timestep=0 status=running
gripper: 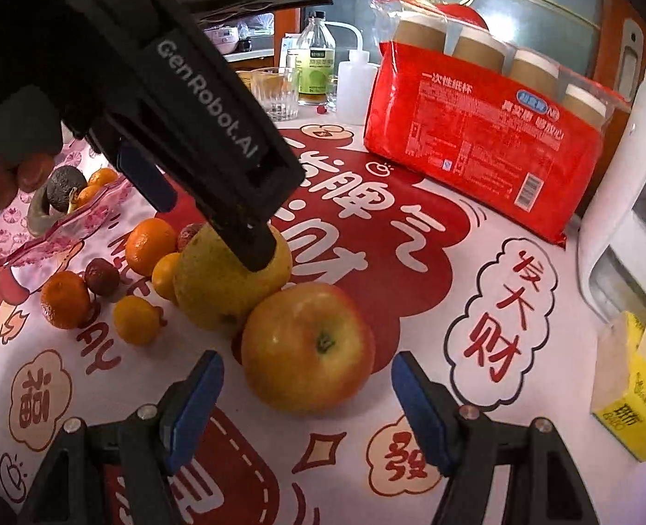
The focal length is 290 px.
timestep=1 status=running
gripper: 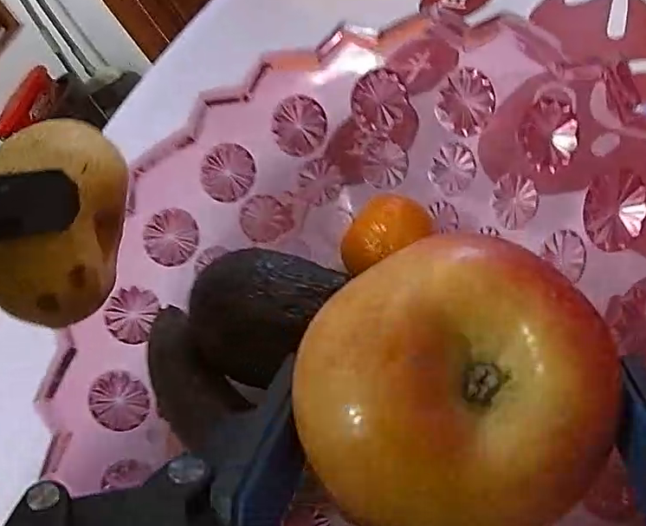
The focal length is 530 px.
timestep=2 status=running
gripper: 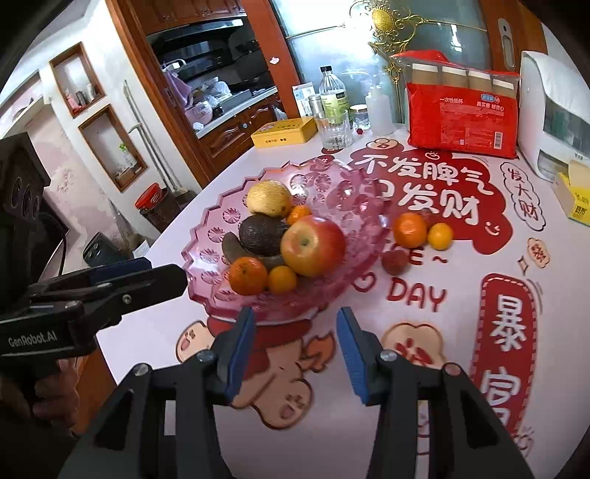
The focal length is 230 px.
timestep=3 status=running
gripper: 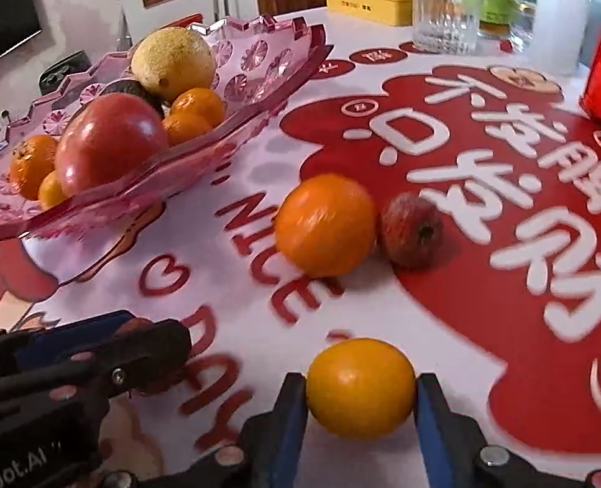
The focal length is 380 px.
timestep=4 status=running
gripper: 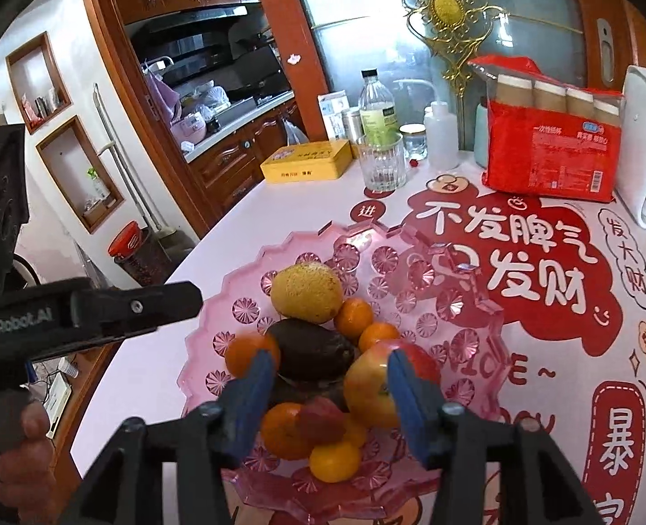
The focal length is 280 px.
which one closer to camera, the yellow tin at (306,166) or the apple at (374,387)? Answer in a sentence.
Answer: It looks like the apple is nearer.
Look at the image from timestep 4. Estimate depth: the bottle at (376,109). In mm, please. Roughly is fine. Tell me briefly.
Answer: 470 millimeters or so.
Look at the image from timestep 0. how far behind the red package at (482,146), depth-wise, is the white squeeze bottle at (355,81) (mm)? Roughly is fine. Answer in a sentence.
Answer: The white squeeze bottle at (355,81) sits 126 millimeters further back.
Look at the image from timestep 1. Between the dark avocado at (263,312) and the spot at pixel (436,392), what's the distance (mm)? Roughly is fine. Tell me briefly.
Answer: About 121 millimeters apart.
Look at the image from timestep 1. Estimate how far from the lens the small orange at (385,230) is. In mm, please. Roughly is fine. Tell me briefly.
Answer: 206 millimeters.
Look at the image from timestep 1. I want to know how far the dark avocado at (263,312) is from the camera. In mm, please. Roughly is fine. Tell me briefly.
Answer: Close to 198 millimeters.
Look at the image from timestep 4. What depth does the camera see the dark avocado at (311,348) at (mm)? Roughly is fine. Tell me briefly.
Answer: Depth: 224 millimeters.
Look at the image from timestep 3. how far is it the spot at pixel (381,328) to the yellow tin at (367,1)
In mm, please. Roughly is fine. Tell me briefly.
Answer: Around 523 millimeters, point to point.
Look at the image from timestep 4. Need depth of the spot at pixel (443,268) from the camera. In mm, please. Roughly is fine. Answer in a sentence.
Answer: The camera is 235 millimeters from the spot at pixel (443,268).
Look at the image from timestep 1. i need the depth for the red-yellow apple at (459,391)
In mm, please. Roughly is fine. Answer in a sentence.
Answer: The camera is 86 millimeters from the red-yellow apple at (459,391).
